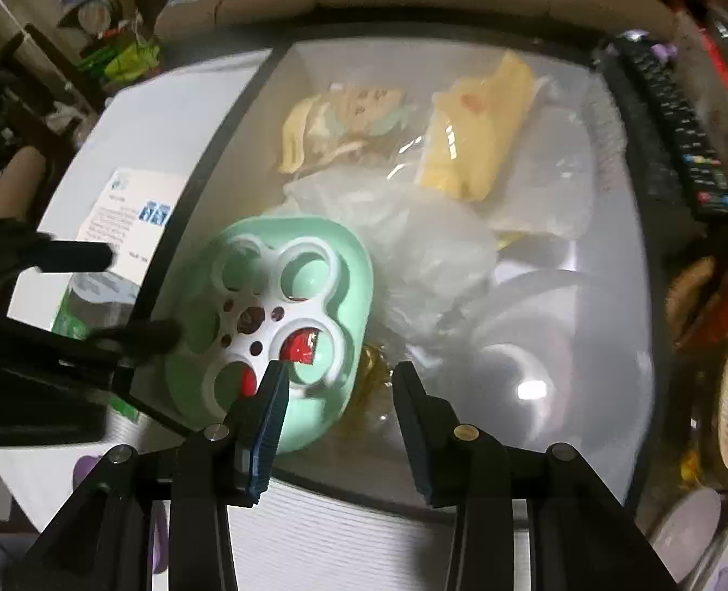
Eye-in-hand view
* **viewer distance to the surface at (398, 209) (mm):** 180
* **farther item, the surface at (293, 569) vs the surface at (350, 294):** surface at (293, 569)
* **closer one (the surface at (255, 4), the surface at (392, 227)):** surface at (392, 227)
* **the surface at (352, 536) depth estimate (mm):** 205
